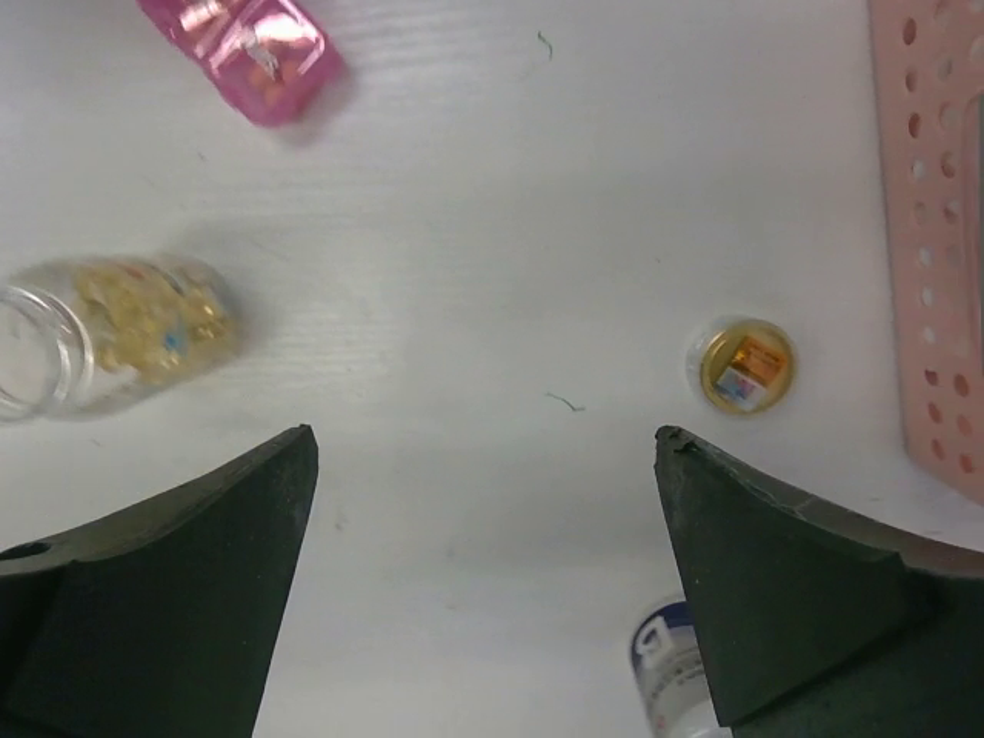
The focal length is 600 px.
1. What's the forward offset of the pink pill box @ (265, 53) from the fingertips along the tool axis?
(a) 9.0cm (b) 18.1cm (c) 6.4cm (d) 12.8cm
(d)
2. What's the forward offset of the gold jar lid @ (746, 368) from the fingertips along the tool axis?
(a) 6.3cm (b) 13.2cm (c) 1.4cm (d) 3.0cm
(a)
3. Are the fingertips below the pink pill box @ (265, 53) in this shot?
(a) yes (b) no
(a)
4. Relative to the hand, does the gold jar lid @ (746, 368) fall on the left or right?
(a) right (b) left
(a)
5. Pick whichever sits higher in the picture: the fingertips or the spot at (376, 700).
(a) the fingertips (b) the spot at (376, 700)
(a)
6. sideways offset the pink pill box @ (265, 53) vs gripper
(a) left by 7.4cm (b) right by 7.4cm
(a)
